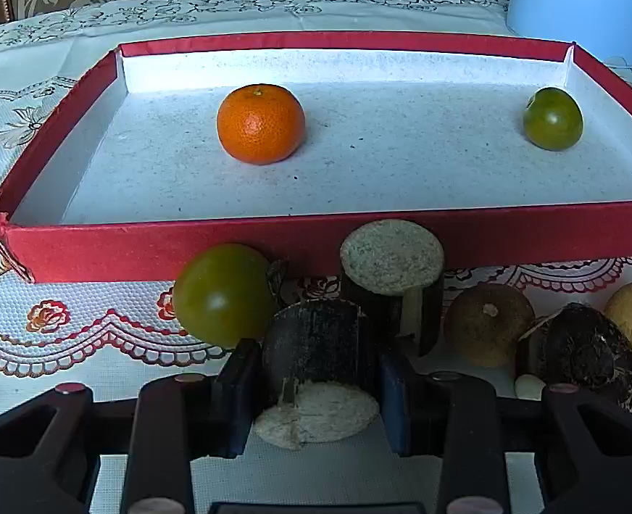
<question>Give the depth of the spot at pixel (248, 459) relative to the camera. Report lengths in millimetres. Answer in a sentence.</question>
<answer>The camera sees the spot at pixel (248, 459) at a depth of 147 millimetres.</answer>
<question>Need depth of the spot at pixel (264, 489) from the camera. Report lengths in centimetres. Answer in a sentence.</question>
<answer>The distance from the camera to the spot at pixel (264, 489) is 13.9 centimetres.</answer>
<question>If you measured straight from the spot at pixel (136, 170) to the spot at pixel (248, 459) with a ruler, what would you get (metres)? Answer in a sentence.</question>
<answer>Measured point to point, the spot at pixel (136, 170) and the spot at pixel (248, 459) are 0.169 metres apart.</answer>
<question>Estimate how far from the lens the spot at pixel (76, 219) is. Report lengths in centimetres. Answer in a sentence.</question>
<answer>The distance between the lens and the spot at pixel (76, 219) is 23.0 centimetres.</answer>
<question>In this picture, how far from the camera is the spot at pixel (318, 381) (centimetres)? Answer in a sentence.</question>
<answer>In this image, the depth of the spot at pixel (318, 381) is roughly 12.9 centimetres.</answer>
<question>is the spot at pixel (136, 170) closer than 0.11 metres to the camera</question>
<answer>no</answer>
